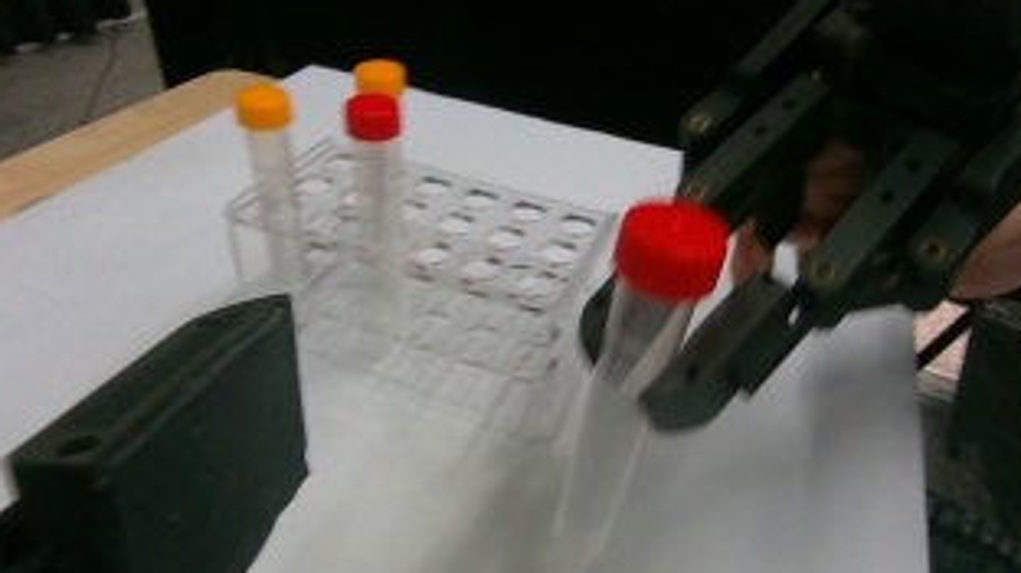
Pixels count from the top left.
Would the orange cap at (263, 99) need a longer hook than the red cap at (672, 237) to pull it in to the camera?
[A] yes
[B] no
A
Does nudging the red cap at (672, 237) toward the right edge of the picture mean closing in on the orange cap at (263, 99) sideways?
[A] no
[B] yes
A
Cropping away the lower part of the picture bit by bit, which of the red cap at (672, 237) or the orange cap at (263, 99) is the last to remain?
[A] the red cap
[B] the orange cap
B
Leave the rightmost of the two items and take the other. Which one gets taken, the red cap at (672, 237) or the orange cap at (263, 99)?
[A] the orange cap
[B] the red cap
A
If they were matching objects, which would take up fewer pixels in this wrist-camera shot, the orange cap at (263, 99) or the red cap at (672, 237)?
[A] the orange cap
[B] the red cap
A
